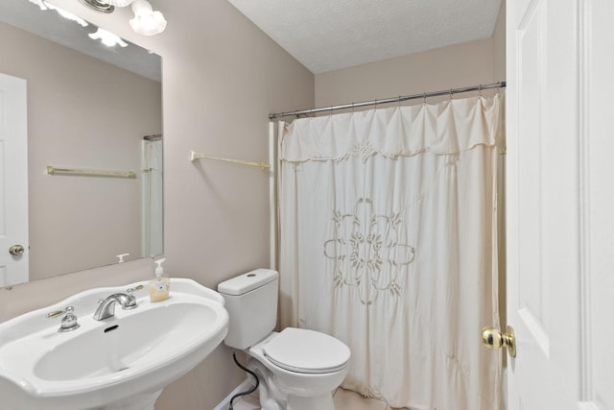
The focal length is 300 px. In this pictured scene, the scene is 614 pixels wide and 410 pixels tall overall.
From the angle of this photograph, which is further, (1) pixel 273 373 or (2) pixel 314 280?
(2) pixel 314 280

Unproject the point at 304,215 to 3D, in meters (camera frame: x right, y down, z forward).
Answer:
(-0.02, 0.07, 2.08)

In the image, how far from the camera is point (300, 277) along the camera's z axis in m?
2.10

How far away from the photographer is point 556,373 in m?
0.49

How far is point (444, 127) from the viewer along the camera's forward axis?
168 centimetres

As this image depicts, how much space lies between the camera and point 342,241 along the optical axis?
1.96 meters

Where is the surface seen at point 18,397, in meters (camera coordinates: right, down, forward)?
(-0.68, 0.45, 0.69)

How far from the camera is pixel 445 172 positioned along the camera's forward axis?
66.4 inches

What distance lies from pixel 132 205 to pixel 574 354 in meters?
1.47

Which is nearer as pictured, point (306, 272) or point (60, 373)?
point (60, 373)

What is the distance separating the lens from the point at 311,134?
6.69 ft

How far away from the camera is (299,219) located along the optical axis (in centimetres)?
210

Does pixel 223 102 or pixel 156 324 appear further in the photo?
pixel 223 102

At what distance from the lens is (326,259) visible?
2.01 m

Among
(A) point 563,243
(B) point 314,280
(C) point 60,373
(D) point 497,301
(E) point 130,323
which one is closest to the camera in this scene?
(A) point 563,243

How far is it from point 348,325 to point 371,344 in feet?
0.58

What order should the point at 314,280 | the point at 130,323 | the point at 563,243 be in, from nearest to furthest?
the point at 563,243, the point at 130,323, the point at 314,280

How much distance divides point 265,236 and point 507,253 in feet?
5.24

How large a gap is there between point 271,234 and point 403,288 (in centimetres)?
98

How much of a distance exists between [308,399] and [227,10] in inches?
88.6

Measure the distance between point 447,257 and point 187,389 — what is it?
5.16ft

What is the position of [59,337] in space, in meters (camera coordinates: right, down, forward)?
(-0.79, 0.42, 0.94)

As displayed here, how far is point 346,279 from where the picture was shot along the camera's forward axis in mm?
1951
